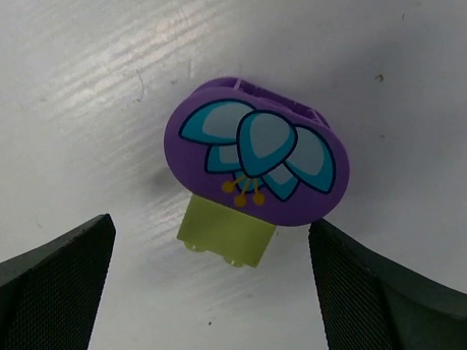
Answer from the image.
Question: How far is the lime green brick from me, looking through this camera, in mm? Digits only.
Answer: 144

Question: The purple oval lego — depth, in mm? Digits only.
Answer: 131

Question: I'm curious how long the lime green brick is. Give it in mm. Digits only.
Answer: 32

